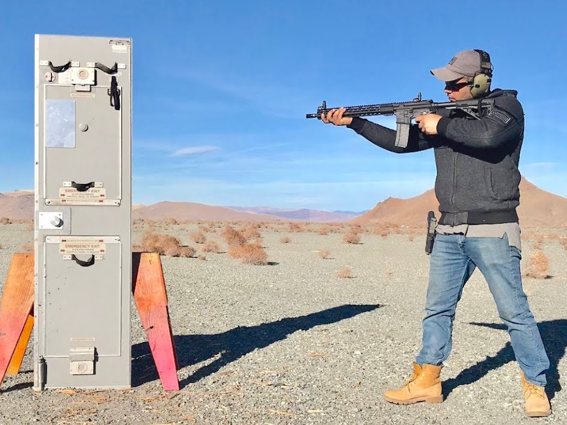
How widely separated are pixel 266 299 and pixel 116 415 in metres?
6.47

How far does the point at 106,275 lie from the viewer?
15.8 ft

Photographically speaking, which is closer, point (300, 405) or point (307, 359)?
point (300, 405)

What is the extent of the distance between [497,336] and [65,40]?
5788 millimetres

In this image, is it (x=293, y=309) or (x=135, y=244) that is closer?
(x=293, y=309)

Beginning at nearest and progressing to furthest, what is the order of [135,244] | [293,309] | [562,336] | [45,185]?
[45,185], [562,336], [293,309], [135,244]

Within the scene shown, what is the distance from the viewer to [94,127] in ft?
15.4

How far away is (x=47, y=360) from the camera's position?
4870 mm

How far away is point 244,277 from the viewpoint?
14.3m

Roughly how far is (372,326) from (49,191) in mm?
4754

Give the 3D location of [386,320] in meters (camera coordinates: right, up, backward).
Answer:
(1.48, -1.54, -8.54)

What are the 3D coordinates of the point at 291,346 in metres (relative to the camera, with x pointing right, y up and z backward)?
(0.09, -1.48, -6.61)

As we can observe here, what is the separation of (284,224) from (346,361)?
56.2 metres

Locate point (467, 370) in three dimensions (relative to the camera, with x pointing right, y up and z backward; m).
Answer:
(1.77, -1.52, -5.74)

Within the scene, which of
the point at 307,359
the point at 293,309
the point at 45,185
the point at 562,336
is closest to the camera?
the point at 45,185

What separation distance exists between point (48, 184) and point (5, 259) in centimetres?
1421

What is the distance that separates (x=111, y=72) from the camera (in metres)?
4.66

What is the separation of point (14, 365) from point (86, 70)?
270 cm

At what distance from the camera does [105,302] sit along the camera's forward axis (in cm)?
484

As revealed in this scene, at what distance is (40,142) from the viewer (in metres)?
4.65

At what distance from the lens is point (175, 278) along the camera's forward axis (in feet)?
44.3

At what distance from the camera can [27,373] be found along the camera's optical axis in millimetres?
5486

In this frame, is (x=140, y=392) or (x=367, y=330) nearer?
(x=140, y=392)
